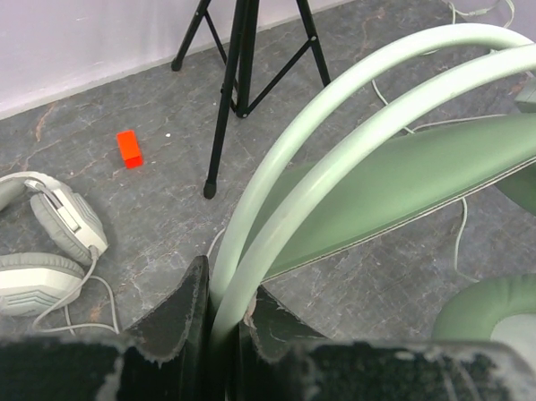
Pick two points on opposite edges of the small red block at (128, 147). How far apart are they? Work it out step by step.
Actual span ≈ 5.9 cm
Edge pixels: (123, 130), (135, 167)
Apparent span = sqrt((135 - 123)^2 + (167 - 130)^2) = 39 px
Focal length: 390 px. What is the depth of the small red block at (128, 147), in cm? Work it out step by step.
Distance = focal length * actual span / apparent span = 390 * 5.9 / 39 = 59.0 cm
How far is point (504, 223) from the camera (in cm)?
55.8
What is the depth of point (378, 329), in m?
0.488
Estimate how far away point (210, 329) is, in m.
0.096
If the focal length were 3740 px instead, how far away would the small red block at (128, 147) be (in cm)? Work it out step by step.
Distance = focal length * actual span / apparent span = 3740 * 5.9 / 39 = 565.8 cm
